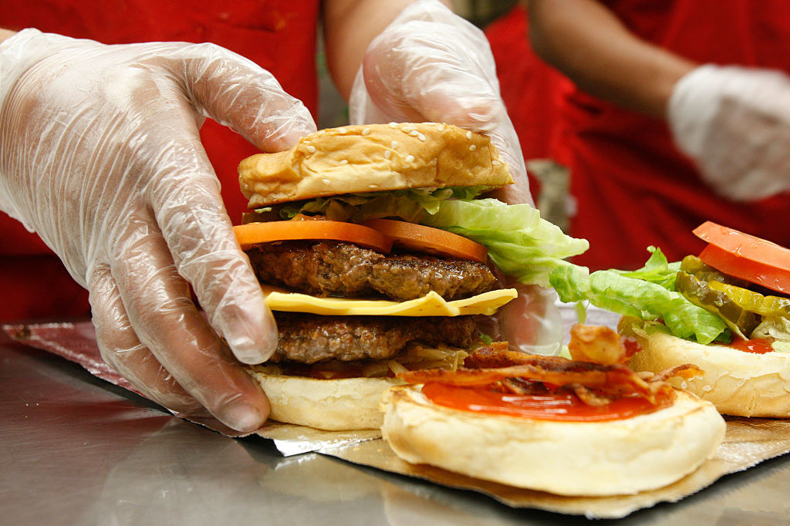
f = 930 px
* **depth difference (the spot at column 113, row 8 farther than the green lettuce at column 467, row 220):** 137 millimetres
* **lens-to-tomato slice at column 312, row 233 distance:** 359 millimetres
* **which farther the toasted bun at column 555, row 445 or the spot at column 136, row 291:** the spot at column 136, row 291
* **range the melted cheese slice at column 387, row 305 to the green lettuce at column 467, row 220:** 62 millimetres
